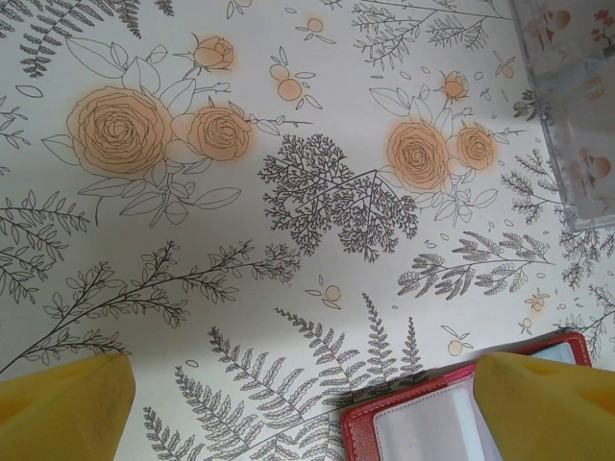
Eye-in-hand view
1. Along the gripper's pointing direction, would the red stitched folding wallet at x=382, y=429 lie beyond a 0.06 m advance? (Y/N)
N
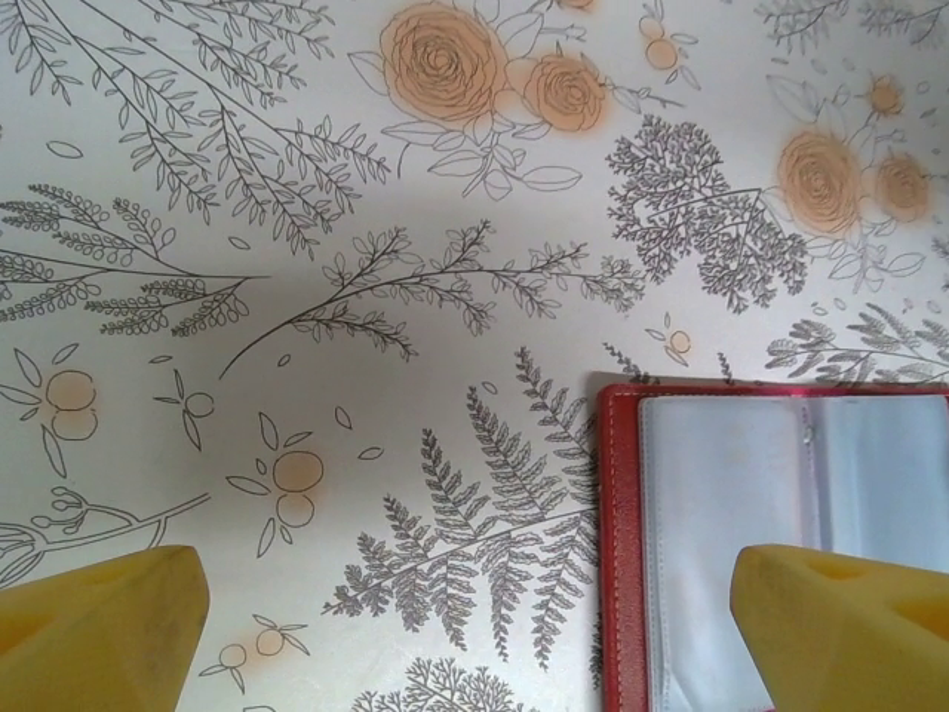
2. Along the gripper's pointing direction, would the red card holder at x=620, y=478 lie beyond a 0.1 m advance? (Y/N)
N
